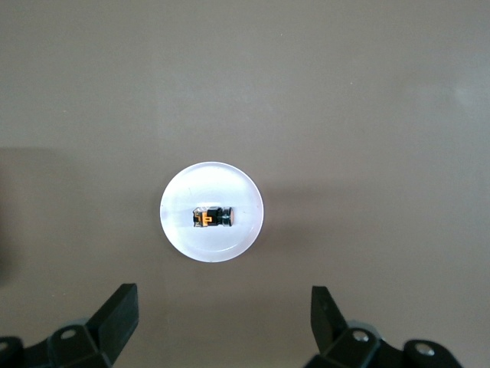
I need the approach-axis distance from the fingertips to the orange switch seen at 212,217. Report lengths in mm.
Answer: 345 mm
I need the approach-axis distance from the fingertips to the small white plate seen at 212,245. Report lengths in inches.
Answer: 15.1 in
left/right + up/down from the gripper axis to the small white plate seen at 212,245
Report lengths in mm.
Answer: Left: 50 mm / down: 98 mm
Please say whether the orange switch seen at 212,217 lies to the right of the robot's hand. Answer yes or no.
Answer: No
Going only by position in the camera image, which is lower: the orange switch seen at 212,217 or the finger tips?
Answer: The finger tips
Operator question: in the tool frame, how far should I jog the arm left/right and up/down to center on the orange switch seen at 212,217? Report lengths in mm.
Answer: Left: 45 mm / down: 35 mm
